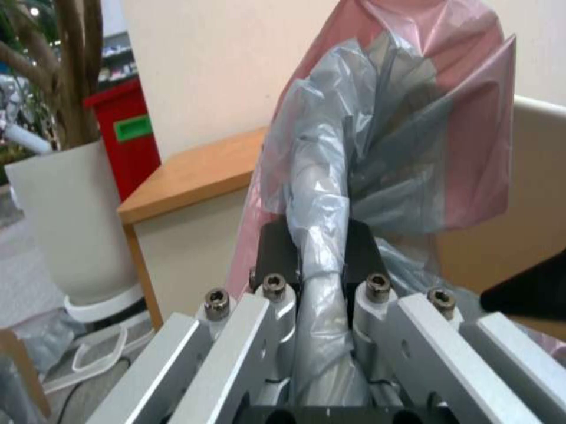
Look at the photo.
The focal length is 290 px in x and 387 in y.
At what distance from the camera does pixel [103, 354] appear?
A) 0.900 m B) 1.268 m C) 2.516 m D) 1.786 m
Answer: A
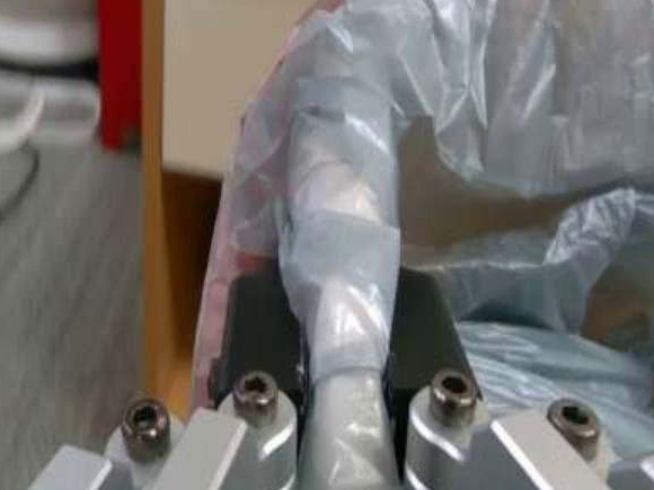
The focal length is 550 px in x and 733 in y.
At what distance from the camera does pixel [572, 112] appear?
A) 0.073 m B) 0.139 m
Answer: B
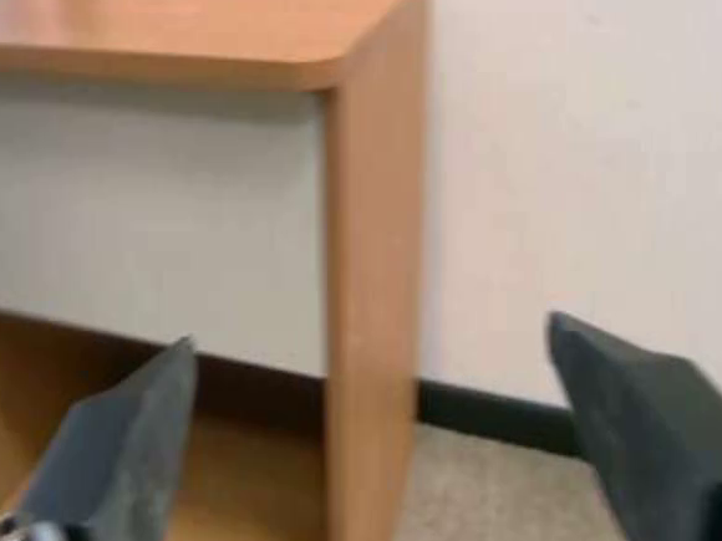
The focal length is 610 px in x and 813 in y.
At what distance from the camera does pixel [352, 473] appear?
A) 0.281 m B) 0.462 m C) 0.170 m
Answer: B
